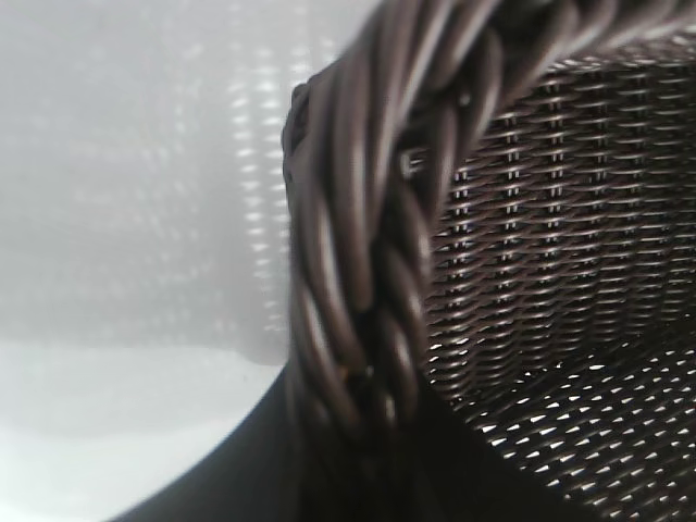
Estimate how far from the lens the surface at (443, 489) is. about 6.7 centimetres
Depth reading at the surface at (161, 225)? about 20.3 centimetres
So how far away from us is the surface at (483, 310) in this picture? about 21.9 centimetres
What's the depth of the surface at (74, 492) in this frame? about 21.8 centimetres
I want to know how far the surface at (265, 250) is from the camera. about 22.2 centimetres
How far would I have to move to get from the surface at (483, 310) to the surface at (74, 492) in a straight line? about 17.3 centimetres
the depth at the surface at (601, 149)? about 21.1 centimetres
